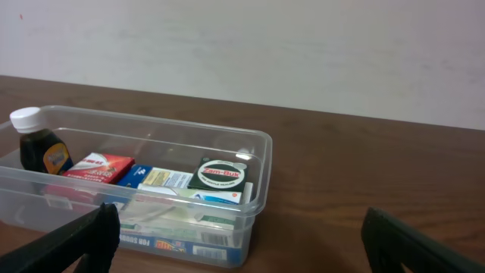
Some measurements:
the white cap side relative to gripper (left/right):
left
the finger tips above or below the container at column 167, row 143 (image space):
below
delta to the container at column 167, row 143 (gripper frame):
left by 0.102 m, down by 0.081 m, forward by 0.234 m
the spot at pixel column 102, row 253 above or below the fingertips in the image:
below
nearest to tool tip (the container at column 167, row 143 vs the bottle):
container
